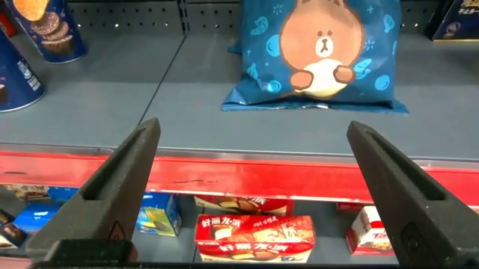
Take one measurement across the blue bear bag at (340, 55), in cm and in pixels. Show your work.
Physical size ≈ 16.7 cm
Edges: (241, 54), (394, 56)
Size in the image = √((394 - 241)² + (56 - 54)²) = 153 px
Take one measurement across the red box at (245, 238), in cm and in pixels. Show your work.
Physical size ≈ 24.0 cm
Edges: (195, 238), (314, 239)
Size in the image = √((314 - 195)² + (239 - 238)²) = 119 px
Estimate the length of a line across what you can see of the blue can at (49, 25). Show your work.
Physical size ≈ 6.4 cm
Edges: (29, 35), (70, 15)
Size in the image = √((70 - 29)² + (35 - 15)²) = 46 px
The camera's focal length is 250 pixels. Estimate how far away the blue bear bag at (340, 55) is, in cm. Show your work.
Distance = focal length × physical size / size in the image = 250 × 16.7 / 153 = 27.3 cm
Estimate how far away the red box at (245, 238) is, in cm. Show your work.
Distance = focal length × physical size / size in the image = 250 × 24.0 / 119 = 50.4 cm
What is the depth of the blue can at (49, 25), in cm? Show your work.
Distance = focal length × physical size / size in the image = 250 × 6.4 / 46 = 34.8 cm
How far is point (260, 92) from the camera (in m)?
0.287
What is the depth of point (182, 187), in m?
0.267
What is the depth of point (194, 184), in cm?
26.4
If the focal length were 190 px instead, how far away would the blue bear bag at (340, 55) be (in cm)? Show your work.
Distance = focal length × physical size / size in the image = 190 × 16.7 / 153 = 20.7 cm
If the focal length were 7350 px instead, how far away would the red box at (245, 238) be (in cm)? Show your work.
Distance = focal length × physical size / size in the image = 7350 × 24.0 / 119 = 1482.4 cm
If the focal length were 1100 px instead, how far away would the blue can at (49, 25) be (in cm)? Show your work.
Distance = focal length × physical size / size in the image = 1100 × 6.4 / 46 = 153.0 cm
